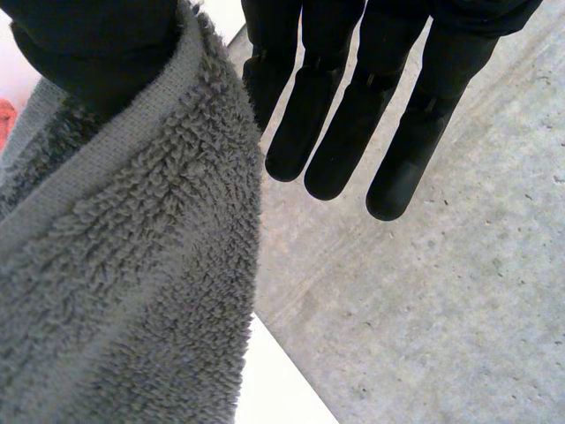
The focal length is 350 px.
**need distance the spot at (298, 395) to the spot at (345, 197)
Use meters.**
0.379 m

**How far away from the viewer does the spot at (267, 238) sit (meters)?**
0.762 m

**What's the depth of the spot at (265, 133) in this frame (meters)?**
0.810 m

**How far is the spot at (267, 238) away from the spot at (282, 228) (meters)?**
0.040 m

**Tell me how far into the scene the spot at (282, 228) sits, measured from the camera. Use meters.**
0.753 m

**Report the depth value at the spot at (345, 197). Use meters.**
0.704 m

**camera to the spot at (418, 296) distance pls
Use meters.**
0.619 m

